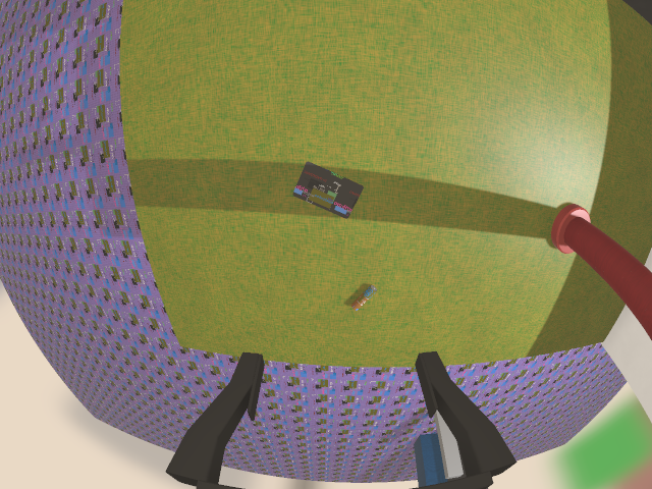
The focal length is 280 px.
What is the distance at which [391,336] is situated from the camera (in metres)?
0.50

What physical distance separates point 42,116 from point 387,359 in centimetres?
241.6

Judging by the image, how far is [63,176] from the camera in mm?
1282

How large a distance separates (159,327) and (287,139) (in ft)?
6.59

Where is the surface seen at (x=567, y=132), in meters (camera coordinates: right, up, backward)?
(0.383, 0.177, -0.306)

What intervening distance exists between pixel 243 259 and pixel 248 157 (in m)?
0.17

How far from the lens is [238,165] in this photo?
1.235 feet

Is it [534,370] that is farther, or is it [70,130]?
[534,370]

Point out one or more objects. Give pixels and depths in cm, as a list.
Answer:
- battery (364, 297): 44.8 cm
- card (327, 189): 38.5 cm

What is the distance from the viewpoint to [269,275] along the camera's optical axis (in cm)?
45.7

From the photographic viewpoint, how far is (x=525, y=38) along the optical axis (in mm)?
254

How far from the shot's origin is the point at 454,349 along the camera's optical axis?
1.689 feet

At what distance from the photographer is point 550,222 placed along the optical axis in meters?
0.38

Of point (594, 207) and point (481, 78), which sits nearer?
point (481, 78)

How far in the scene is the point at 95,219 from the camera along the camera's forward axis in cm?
141.2

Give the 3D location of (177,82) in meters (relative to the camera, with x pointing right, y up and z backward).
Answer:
(-0.214, 0.234, -0.321)

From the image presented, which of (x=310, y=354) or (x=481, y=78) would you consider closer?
(x=481, y=78)

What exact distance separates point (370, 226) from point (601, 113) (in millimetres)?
467
